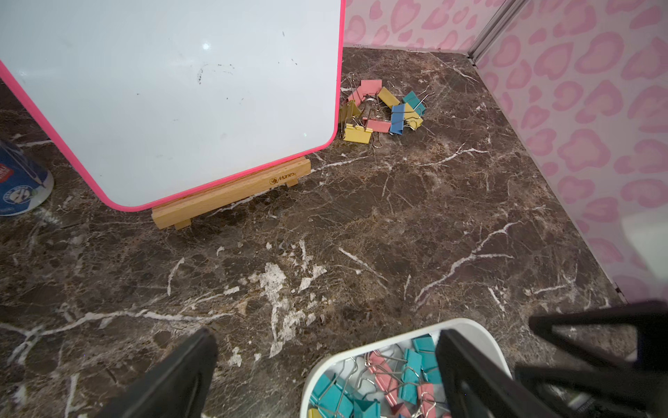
Query: How far does the hand have to reach forward to get level with the bare wooden stand at (175, 214), in centimetres? A rough figure will do. Digits only.
Result: 16
Query: How far does the hand have to reach forward to get level with the yellow clip at (358, 134), in centimetres? A rough figure will do. Digits only.
Result: 37
Query: Where is the bare wooden stand at (175, 214) left-right relative to the gripper fingers, and how far, in centimetres? A rough figure will do.
Result: 16 to the left
Query: The yellow clip at (358, 134), relative to the gripper: left side or right side?
Result: right
Query: State the up/down offset of the yellow clip at (358, 134) from the gripper's pointing line in the gripper's frame. Report lengths in centimetres. A rough figure will do.
Result: 1 up
